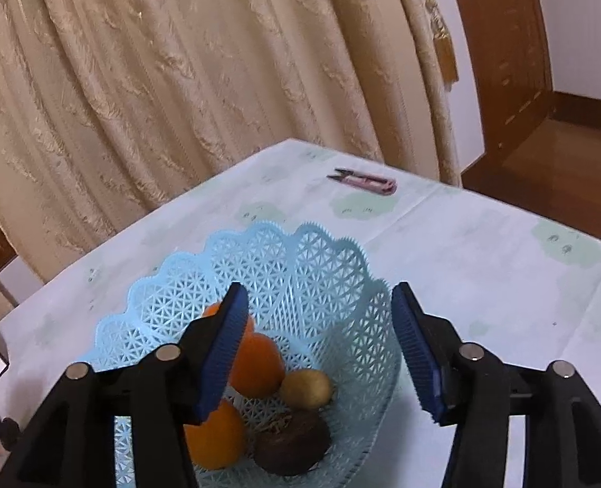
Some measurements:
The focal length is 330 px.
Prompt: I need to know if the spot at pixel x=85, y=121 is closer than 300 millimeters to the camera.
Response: no

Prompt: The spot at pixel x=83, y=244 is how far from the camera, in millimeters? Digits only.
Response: 619

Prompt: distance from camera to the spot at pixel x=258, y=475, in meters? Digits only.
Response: 0.139

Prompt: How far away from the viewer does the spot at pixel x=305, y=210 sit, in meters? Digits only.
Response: 0.338

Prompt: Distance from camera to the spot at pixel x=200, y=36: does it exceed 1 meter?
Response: no

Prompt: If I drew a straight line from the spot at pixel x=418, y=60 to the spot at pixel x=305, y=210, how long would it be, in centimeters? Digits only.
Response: 67.8

